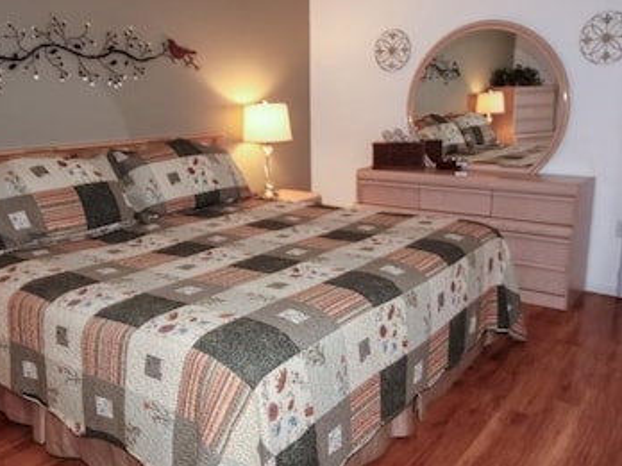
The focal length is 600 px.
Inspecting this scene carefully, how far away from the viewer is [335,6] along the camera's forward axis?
15.4 ft

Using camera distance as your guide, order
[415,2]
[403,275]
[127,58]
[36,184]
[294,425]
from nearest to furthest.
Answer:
[294,425]
[403,275]
[36,184]
[127,58]
[415,2]

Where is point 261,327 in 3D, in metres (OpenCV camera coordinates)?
(-0.14, 0.27, 1.70)

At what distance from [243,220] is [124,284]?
1.09 m

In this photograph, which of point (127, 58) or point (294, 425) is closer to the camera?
point (294, 425)

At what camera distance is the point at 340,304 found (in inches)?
75.7

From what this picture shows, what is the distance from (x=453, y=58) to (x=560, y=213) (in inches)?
53.5

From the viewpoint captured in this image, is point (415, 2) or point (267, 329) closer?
point (267, 329)

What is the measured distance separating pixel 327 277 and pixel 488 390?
1100 millimetres

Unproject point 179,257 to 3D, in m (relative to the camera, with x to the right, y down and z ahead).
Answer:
(-0.54, 0.10, 2.40)

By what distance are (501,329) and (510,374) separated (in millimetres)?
230

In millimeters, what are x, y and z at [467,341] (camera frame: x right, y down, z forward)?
(683, 478, 2674)

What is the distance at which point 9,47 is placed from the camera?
2.89 metres

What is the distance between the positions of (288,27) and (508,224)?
2235 millimetres

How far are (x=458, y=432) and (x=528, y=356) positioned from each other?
2.81ft

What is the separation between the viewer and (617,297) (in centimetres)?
392

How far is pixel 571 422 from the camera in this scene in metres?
2.49

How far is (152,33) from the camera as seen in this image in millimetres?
3548

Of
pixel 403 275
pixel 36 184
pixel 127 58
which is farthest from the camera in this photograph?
pixel 127 58

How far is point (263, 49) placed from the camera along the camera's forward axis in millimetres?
4392

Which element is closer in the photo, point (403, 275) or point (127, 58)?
point (403, 275)

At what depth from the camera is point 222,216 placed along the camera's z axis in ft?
10.4

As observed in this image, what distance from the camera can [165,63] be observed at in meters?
3.67
